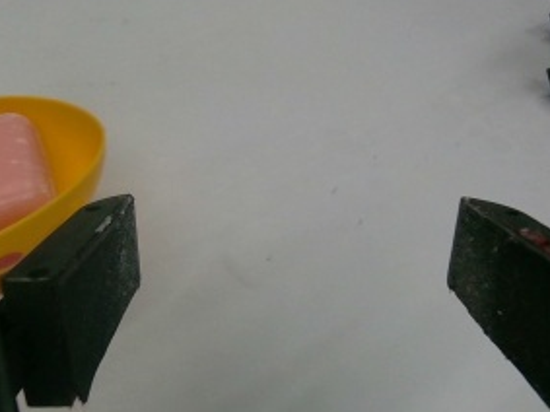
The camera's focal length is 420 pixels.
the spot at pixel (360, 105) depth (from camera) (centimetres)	27
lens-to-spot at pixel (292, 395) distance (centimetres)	17
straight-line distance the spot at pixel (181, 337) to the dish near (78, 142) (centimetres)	9
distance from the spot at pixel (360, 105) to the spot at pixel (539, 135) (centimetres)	11
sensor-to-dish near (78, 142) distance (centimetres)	17
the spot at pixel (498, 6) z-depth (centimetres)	36
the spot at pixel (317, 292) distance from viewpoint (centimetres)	19
